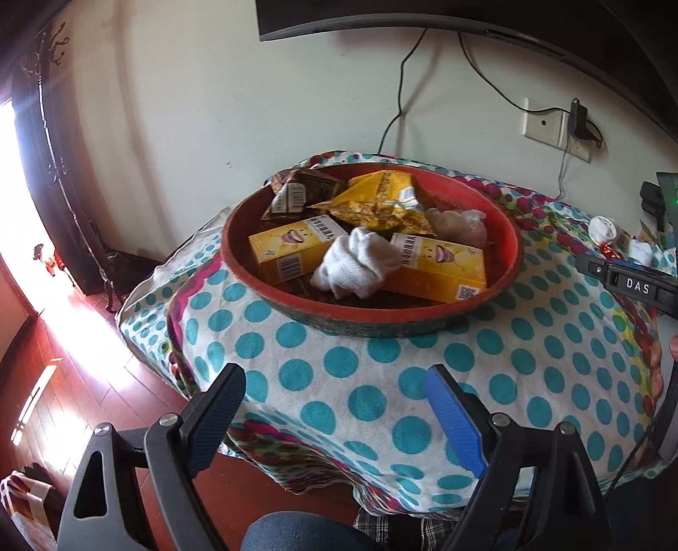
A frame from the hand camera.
Q1. Let me know the depth of the point at x=376, y=463. In centimeters, please. Answer in JSON.
A1. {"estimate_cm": 14.5}

Q2. need distance the point at x=488, y=432 to the point at x=454, y=197
In centimeters, please. Answer in JSON.
A2. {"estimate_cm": 35.2}

Q3. is the point at x=165, y=189 further away than 60 cm from cam
Answer in JSON.
A3. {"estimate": true}

Q4. Depth check: which is nearer the camera, the point at x=163, y=404 or the point at x=454, y=197? Answer in JSON.
A4. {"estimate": "point at x=454, y=197"}

Q5. Which of the point at x=488, y=432 and the point at x=508, y=134 is at the front, depth-wise? Answer in JSON.
A5. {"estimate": "point at x=488, y=432"}

Q6. What's the camera depth reading for the point at x=347, y=147 in centimeters? Answer in JSON.
A6. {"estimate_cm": 52.3}

Q7. Estimate the true distance between the point at x=165, y=189 and the point at x=508, y=134. In centimeters, please. Answer in JSON.
A7. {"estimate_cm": 113.4}

